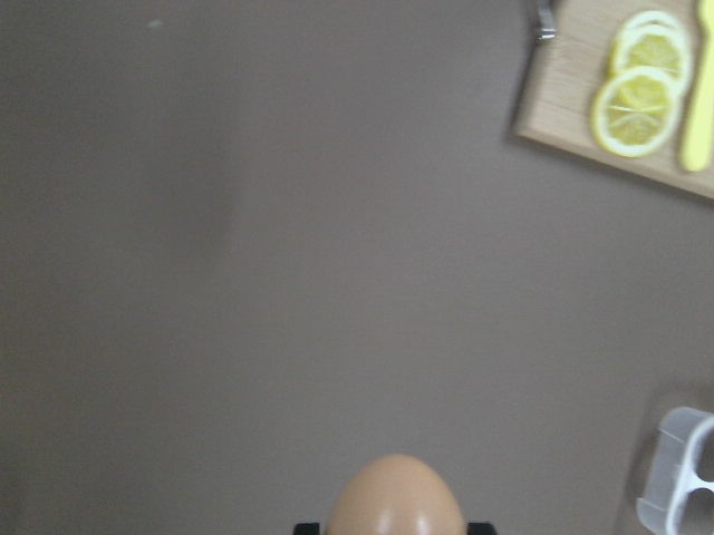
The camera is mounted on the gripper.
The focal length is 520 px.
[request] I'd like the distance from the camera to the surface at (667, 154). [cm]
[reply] 36 centimetres
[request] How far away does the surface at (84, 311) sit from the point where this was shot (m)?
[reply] 0.30 metres
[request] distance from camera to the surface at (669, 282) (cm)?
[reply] 38 centimetres
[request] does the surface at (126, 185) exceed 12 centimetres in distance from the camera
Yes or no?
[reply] yes
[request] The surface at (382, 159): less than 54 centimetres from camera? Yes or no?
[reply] yes
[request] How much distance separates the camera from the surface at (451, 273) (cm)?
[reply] 35 centimetres
